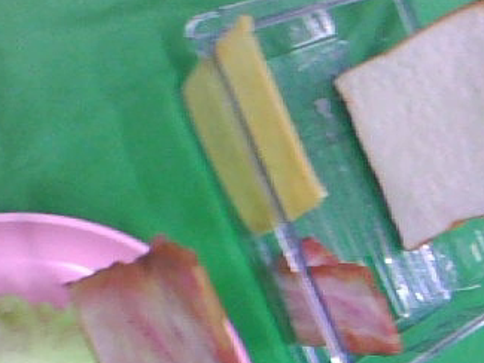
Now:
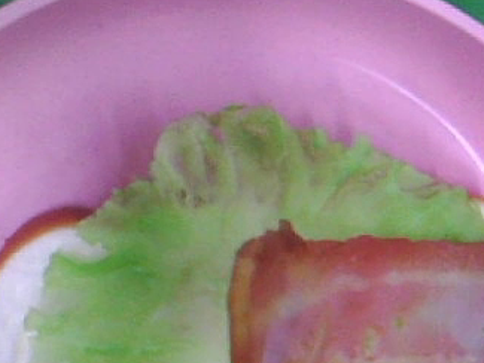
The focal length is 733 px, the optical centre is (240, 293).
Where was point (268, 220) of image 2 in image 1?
[19, 360]
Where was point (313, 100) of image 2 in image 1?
[37, 287]
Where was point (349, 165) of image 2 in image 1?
[64, 323]
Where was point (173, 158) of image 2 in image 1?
out of view
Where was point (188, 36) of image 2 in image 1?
out of view
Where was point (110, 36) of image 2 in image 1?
out of view
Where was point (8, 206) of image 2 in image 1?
out of view
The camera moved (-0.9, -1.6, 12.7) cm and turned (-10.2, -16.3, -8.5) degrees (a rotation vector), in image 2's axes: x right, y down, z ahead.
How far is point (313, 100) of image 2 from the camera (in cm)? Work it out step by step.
In image 1: (37, 287)
Lens distortion: small
With the camera's turn undone = (37, 287) rotated by (10.2, 16.3, 8.5) degrees = (261, 143)
Shift in x = 261 - 313 = -52 px
Pixels from centre = 261 - 240 = 21 px
Depth = (focal length * move right - pixels from centre * move ahead) / shift = (733 * (-0.9) - 21 * 12.7) / (-52) = (-659.7 - 266.7) / (-52) = -926.4 / (-52) = 17.8 cm
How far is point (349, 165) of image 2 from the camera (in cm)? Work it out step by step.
In image 1: (64, 323)
Lens distortion: small
With the camera's turn undone = (64, 323) rotated by (10.2, 16.3, 8.5) degrees = (282, 182)
Shift in x = 282 - 349 = -67 px
Pixels from centre = 282 - 240 = 42 px
Depth = (focal length * move right - pixels from centre * move ahead) / shift = (733 * (-0.9) - 42 * 12.7) / (-67) = (-659.7 - 533.4) / (-67) = -1193.1 / (-67) = 17.8 cm
